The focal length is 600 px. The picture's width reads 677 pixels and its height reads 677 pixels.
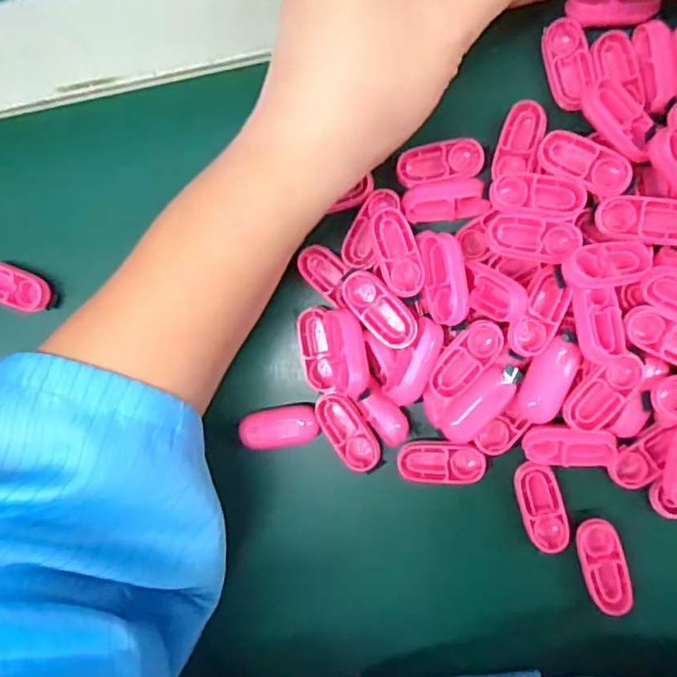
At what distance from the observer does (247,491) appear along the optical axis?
0.920 ft

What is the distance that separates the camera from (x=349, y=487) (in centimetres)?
28.6

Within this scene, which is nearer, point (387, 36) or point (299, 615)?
point (387, 36)

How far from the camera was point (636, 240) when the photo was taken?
208mm

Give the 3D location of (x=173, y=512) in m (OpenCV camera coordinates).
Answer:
(-0.055, 0.058, 0.207)

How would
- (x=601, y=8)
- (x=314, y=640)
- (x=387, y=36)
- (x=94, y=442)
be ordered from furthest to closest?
(x=314, y=640), (x=601, y=8), (x=94, y=442), (x=387, y=36)

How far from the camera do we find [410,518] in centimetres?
28.1

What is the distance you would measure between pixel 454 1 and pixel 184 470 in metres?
0.171

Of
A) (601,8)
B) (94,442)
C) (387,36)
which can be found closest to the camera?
(387,36)

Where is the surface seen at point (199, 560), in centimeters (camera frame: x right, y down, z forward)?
(-4.9, 7.9, 22.1)

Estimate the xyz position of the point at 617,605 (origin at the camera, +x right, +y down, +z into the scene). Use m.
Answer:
(0.106, 0.101, 0.228)

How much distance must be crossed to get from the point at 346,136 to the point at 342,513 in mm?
179

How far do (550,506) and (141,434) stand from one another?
0.152 metres

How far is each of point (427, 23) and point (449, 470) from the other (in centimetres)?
15.9

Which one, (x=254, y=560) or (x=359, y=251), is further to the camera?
(x=254, y=560)

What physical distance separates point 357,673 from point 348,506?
2.64 inches

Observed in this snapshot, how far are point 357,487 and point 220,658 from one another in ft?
0.293

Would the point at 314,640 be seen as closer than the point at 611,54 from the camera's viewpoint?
No

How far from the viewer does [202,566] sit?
0.223m

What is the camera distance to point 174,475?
203 mm

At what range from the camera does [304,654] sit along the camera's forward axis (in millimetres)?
263

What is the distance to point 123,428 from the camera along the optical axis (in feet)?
0.629

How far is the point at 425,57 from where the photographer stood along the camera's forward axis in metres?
0.170
